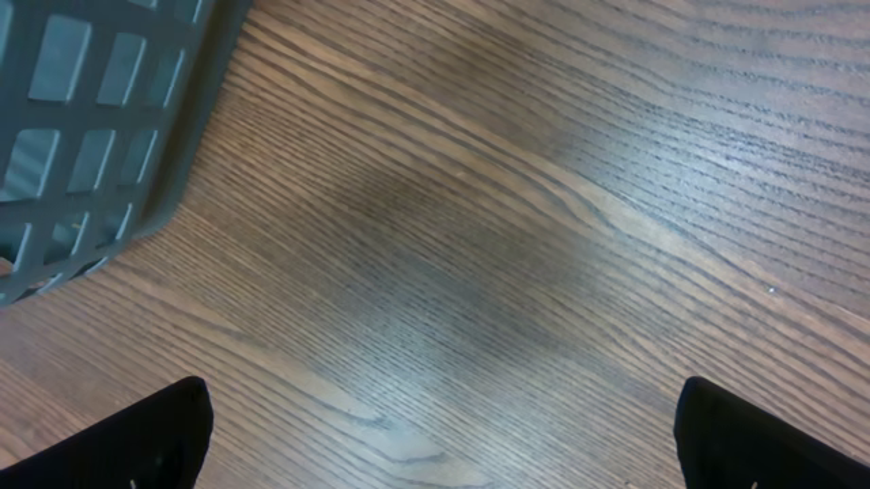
left or right from the gripper to the grey plastic basket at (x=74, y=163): left
gripper approach distance the grey plastic basket (cm): 8.5
the grey plastic basket offset above or below gripper aim (wrist camera) (cm): up 2.9
